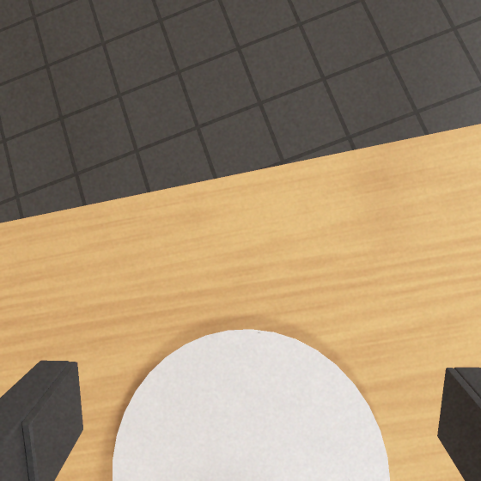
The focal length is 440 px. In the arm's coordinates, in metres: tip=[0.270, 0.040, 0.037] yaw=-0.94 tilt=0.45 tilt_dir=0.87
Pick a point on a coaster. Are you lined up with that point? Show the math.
Coaster: pixel (248, 417)
Spot straight below the gripper: (271, 378)
Error right in the picture ~ -0.008 m
Error up in the picture ~ -0.014 m
Picture right, in the arm's axes = (cos(yaw), sin(yaw)) = (cos(-0.94), sin(-0.94)) = (0.590, -0.808)
Picture up, in the arm's axes = (-sin(yaw), cos(yaw)) = (0.808, 0.590)
Move = error right * picture right + error up * picture up = -0.008 * (0.590, -0.808) + (-0.014) * (0.808, 0.590) = (-0.016, -0.002) m
New position = tip + move = (0.270, 0.040) + (-0.016, -0.002) = (0.254, 0.038) m
Length of the move = sqrt((-0.016)**2 + (-0.002)**2) = 0.016 m
Lined up (within 0.02 m)? 0.016 < 0.02, so yes
